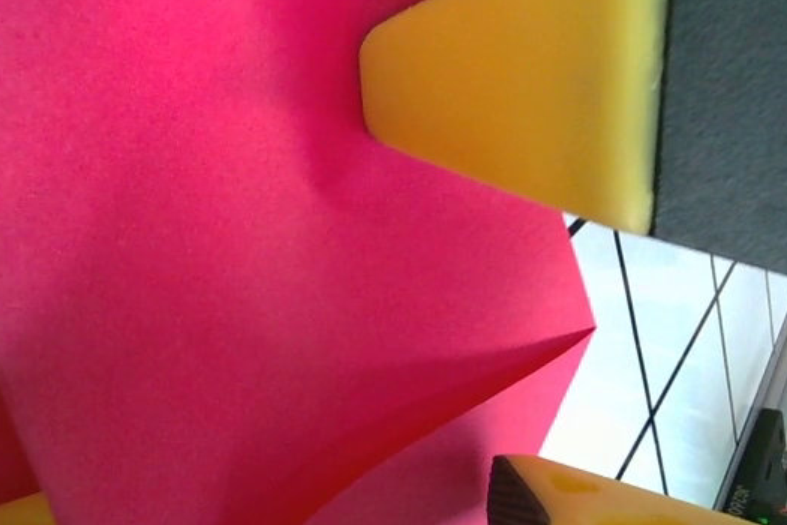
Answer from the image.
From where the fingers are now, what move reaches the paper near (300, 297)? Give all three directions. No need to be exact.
Left: 6 millimeters, up: 33 millimeters, forward: 1 millimeter.

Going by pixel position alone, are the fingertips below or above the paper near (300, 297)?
In the image, the fingertips are below the paper near (300, 297).

